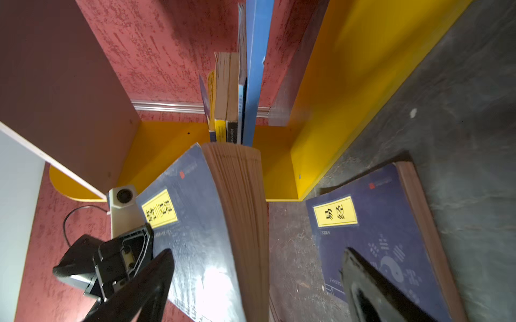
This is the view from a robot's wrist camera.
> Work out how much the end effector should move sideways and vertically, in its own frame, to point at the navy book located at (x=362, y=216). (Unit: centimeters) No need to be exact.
right by 13cm, down by 6cm
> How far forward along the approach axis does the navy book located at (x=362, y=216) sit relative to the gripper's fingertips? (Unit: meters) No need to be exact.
0.09m
